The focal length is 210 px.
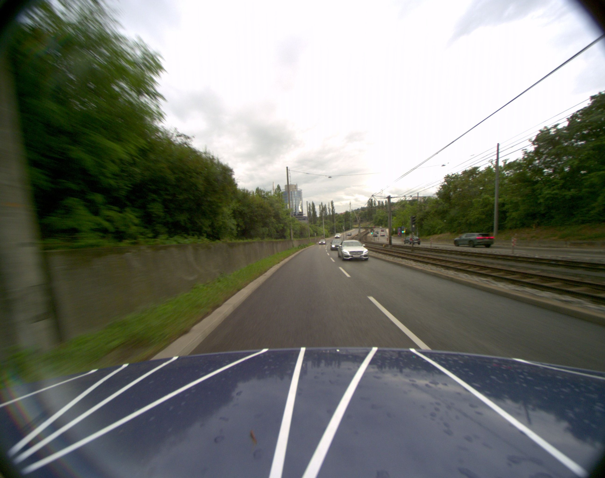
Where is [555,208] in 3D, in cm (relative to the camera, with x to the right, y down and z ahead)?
(2521, -331, 2127)

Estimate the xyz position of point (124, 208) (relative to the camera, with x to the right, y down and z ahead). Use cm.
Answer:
(-567, -104, 670)

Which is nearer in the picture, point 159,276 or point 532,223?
point 159,276

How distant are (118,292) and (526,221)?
34.1 m

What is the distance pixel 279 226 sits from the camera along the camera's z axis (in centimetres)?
2464

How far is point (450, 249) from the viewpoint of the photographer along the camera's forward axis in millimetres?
19993

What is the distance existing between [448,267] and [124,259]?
13.4 metres

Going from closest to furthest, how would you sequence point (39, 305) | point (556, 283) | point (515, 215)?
point (39, 305) < point (556, 283) < point (515, 215)

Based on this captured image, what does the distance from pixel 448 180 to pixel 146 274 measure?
162 feet

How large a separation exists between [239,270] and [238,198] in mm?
6869

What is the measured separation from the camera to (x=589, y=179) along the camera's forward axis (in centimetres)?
1779

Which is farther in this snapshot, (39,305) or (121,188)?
(121,188)

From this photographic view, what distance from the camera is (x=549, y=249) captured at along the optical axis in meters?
18.0

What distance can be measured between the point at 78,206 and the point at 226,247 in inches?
173

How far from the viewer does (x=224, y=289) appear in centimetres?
654

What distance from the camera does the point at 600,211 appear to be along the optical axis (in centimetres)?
1668

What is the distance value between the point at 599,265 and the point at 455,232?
109 ft

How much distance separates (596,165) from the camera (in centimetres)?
1762

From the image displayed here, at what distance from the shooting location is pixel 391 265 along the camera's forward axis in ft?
40.8

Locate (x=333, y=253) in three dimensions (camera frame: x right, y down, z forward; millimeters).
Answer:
(3095, 1300, 22362)

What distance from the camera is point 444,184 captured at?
138 feet

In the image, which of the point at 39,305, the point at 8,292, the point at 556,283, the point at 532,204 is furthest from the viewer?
the point at 532,204
